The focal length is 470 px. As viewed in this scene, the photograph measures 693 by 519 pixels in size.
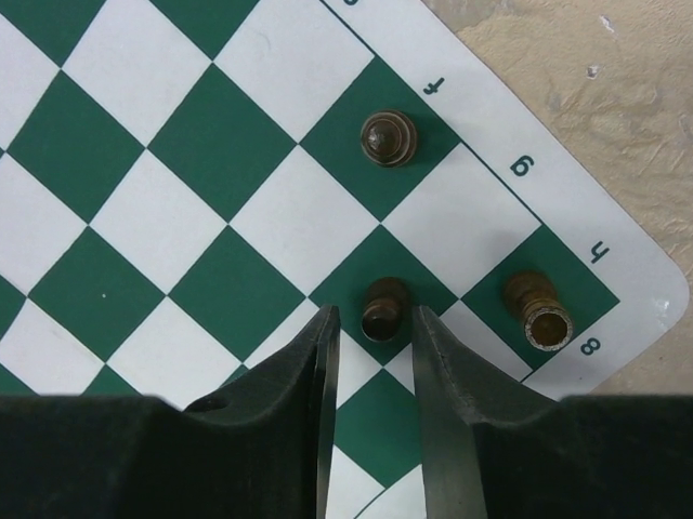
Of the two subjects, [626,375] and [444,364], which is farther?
[626,375]

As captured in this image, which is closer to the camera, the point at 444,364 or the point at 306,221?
the point at 444,364

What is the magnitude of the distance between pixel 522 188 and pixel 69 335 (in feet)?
0.569

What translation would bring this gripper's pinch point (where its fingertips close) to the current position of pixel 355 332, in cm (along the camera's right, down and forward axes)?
(-0.6, 0.8, 1.7)

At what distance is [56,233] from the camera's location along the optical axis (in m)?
0.176

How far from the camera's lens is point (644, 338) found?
0.491 feet

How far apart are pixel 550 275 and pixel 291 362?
9.6 centimetres

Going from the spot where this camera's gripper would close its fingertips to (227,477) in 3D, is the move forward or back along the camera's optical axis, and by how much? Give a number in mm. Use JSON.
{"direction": "back", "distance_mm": 97}

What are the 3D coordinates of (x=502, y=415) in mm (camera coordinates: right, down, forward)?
(22, 22, 65)

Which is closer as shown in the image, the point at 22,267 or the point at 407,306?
the point at 407,306

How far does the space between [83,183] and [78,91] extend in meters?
0.030

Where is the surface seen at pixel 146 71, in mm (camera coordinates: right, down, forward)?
(-64, -61, 157)

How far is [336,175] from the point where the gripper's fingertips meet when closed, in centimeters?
4.7

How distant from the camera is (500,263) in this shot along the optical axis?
0.498ft

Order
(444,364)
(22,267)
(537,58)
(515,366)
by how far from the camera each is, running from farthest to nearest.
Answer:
(22,267), (515,366), (537,58), (444,364)

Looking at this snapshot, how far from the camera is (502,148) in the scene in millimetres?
144

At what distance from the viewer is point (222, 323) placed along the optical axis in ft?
0.569

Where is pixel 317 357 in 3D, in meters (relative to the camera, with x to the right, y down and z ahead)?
(-0.006, 0.021, 0.103)

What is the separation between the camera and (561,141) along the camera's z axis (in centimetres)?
14.1

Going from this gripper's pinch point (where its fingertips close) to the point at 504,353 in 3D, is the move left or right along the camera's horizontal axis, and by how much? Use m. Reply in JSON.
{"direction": "right", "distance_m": 0.045}

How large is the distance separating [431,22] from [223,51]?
0.214ft

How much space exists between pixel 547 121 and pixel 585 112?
0.45 inches

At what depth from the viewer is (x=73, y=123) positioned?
6.50 inches

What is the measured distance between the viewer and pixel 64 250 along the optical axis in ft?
0.580

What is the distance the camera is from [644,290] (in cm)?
14.6

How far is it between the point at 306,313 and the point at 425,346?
0.214ft

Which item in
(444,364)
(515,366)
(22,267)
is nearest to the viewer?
(444,364)
